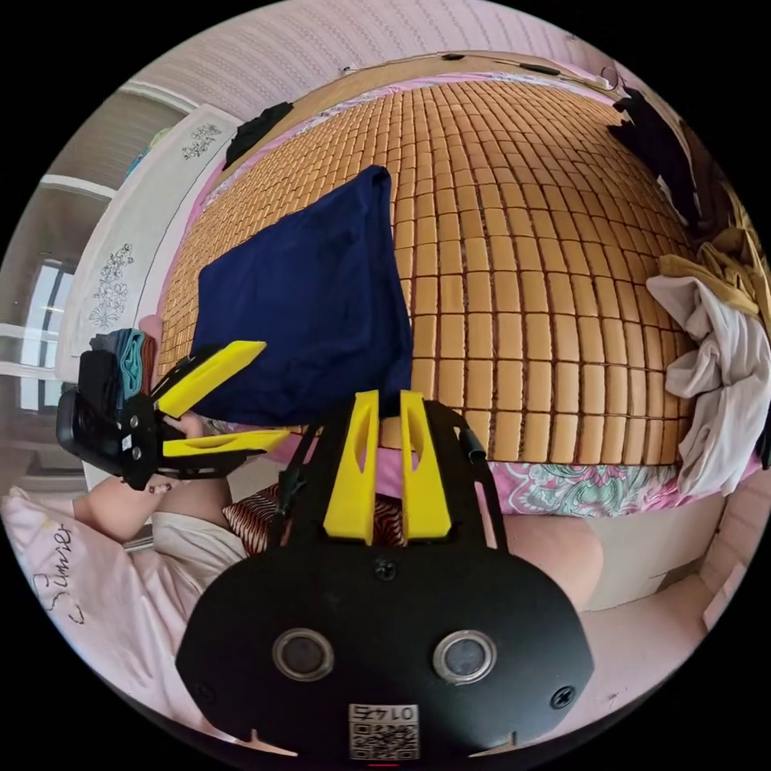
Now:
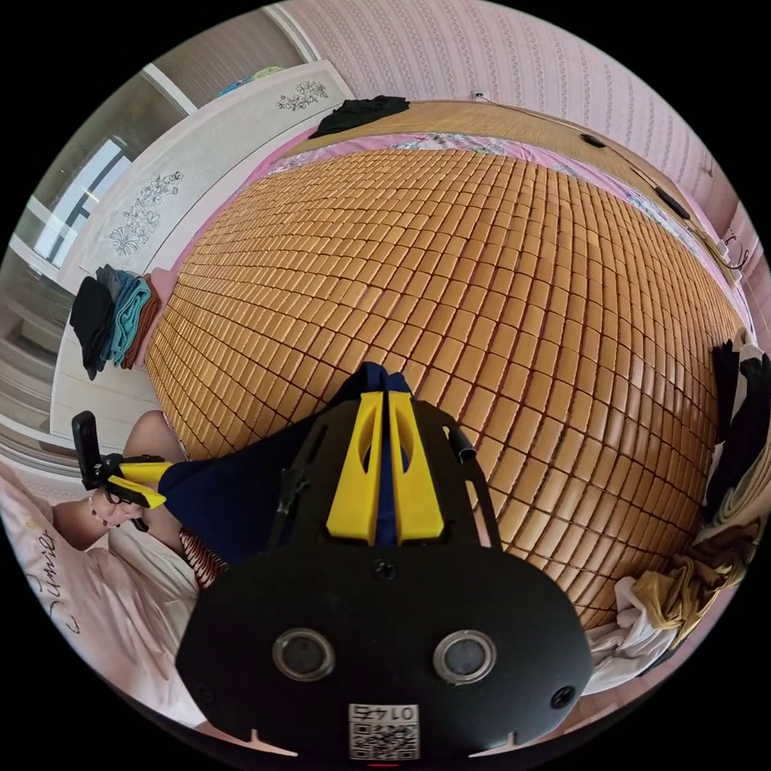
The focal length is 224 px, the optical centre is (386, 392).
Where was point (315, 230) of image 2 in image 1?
[256, 208]
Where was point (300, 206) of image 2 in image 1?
[239, 205]
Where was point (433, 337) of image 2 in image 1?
hidden
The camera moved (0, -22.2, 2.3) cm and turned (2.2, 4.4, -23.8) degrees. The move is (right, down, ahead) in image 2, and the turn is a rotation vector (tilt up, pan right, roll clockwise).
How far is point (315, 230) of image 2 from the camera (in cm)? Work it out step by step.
Same point in image 1: (256, 208)
Lens distortion: too large to triangulate
Depth by eye ≈ 38.4 cm
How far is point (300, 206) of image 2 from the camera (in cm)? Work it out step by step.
Same point in image 1: (239, 205)
Lens distortion: too large to triangulate
Depth by eye ≈ 43.5 cm
